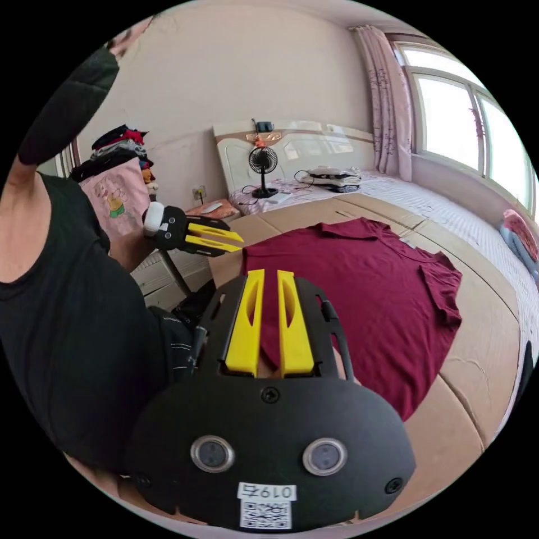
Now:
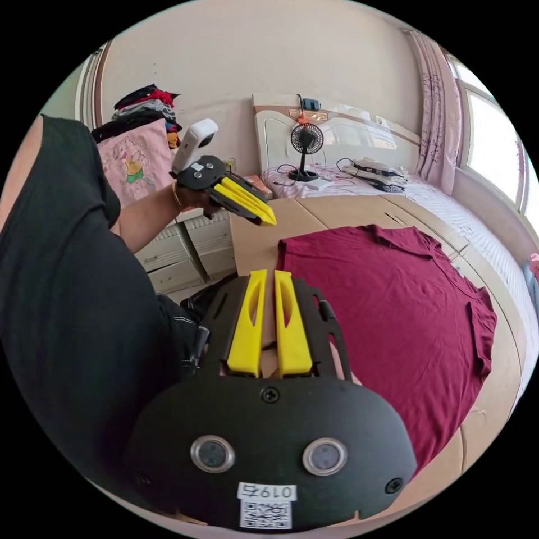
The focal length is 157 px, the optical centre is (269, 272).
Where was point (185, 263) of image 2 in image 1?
[170, 286]
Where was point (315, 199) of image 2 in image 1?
[274, 212]
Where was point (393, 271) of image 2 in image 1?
[336, 254]
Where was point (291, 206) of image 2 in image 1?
[253, 222]
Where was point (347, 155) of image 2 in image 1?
[303, 167]
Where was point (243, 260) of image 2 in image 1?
[220, 269]
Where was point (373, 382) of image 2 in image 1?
hidden
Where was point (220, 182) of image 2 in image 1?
moved
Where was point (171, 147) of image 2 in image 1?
[146, 183]
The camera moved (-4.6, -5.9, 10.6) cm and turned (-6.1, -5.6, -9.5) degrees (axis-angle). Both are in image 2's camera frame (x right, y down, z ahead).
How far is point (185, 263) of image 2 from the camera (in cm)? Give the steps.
Same point in image 1: (170, 286)
Lens distortion: too large to triangulate
Estimated depth ≈ 110.2 cm
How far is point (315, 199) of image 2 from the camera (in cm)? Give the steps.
Same point in image 1: (274, 212)
Lens distortion: too large to triangulate
Estimated depth ≈ 62.9 cm
